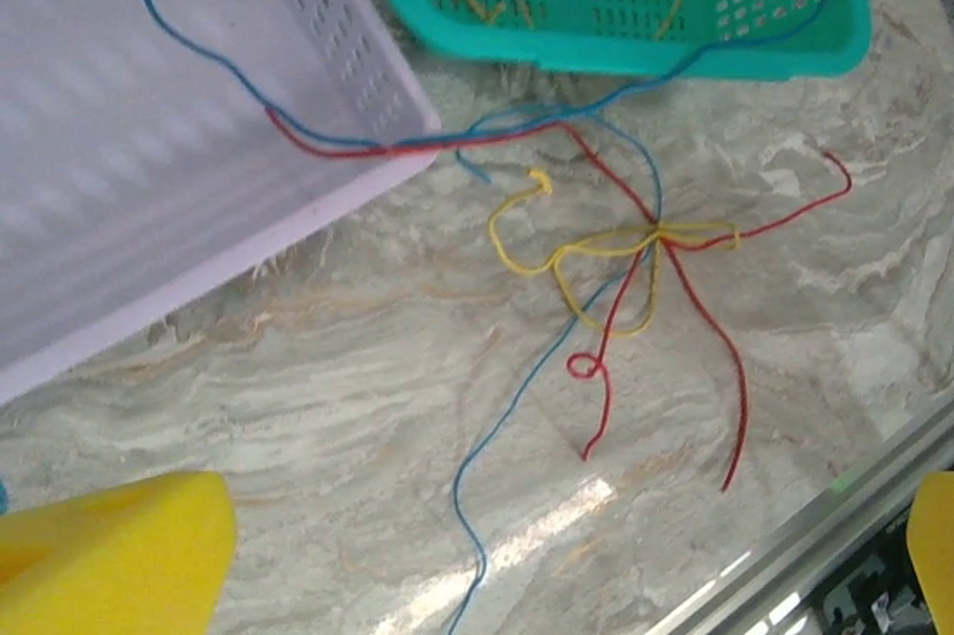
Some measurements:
Looking down the gripper's axis, the fingertips are behind the white basket at (150, 185) by 22 centimeters.
To be in line with the white basket at (150, 185), the fingertips should slide 19 centimeters to the left.
